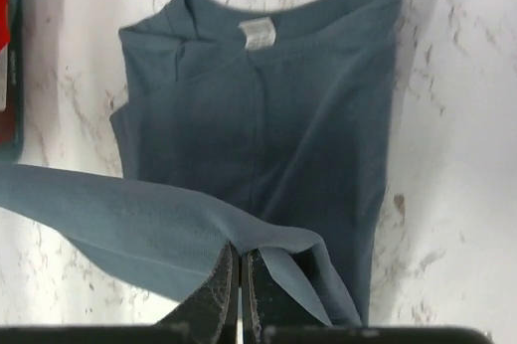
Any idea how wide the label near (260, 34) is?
0.023 m
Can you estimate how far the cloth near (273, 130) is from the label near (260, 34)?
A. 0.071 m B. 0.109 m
A. 0.071 m
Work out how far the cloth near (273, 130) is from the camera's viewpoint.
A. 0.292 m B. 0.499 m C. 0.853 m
A. 0.292 m
